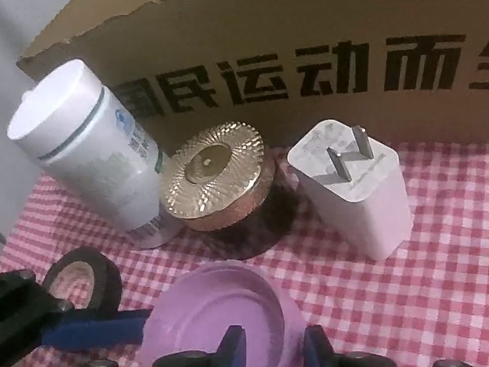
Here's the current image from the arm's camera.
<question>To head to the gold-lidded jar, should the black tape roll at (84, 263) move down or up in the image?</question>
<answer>up</answer>
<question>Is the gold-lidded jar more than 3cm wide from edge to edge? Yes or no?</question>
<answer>yes</answer>
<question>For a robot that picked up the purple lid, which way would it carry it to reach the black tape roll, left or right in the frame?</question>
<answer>left</answer>
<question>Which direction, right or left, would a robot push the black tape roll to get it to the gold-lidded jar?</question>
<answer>right</answer>
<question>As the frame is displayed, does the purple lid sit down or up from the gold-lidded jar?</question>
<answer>down</answer>
